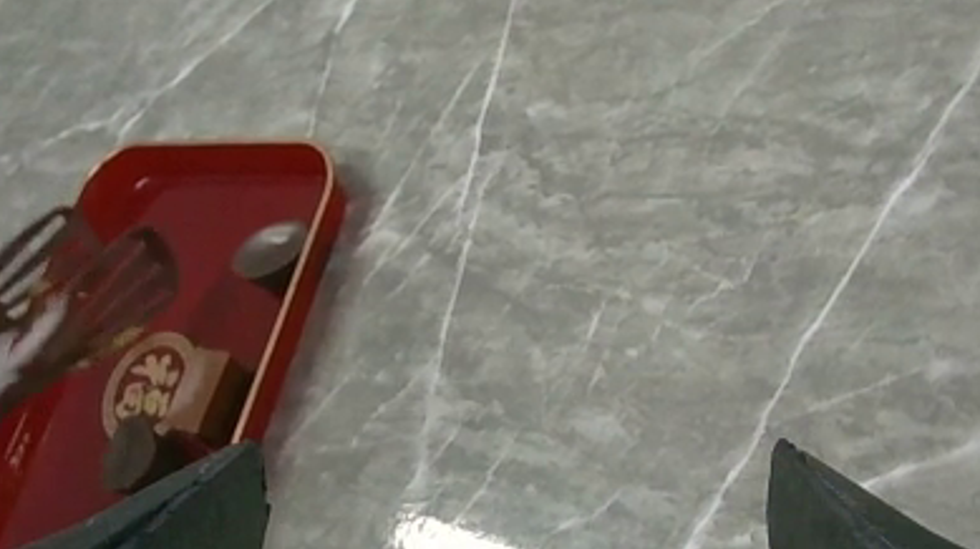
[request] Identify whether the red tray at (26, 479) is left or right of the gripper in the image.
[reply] From what I can see, left.
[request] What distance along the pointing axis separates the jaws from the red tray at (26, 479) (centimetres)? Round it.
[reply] Something like 16cm.
